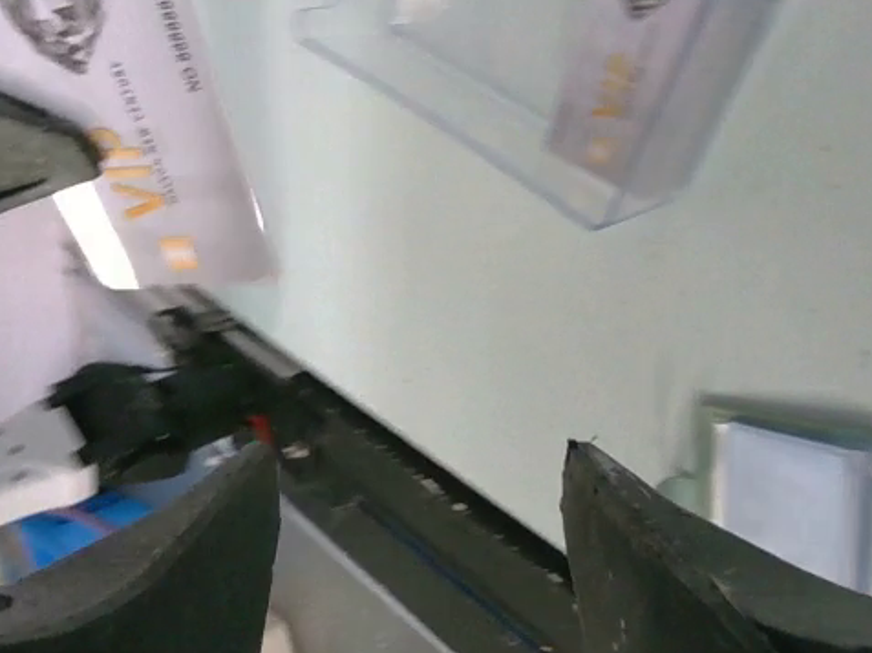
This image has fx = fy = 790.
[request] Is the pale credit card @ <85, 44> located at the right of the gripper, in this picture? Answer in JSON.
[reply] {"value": false}
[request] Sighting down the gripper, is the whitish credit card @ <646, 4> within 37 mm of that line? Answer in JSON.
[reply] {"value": false}
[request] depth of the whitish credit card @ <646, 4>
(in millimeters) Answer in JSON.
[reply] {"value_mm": 302}
